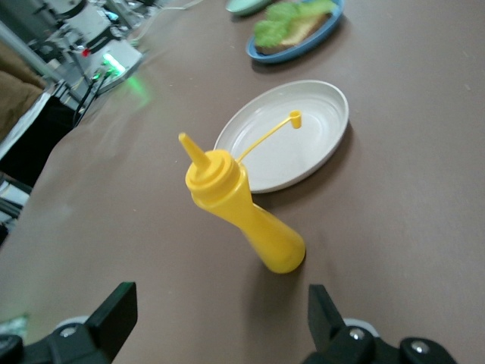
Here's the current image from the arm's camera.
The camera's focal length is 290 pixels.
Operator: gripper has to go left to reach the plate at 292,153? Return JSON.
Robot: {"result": false}
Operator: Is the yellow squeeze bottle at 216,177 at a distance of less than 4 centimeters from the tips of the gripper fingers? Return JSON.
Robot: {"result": false}
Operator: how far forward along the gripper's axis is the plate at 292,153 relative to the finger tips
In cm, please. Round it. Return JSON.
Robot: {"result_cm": 22}
